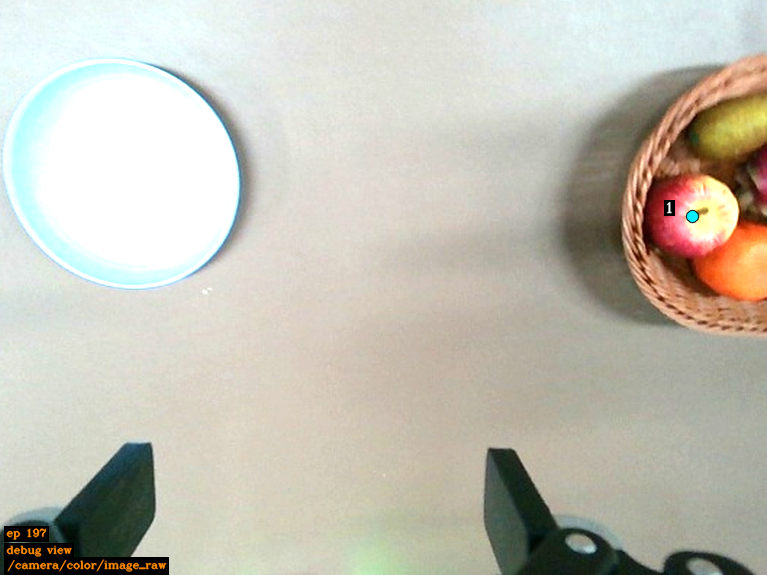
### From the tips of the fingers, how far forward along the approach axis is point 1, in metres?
About 0.312m

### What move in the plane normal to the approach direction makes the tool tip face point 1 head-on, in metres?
Right by 0.292m, then up by 0.079m

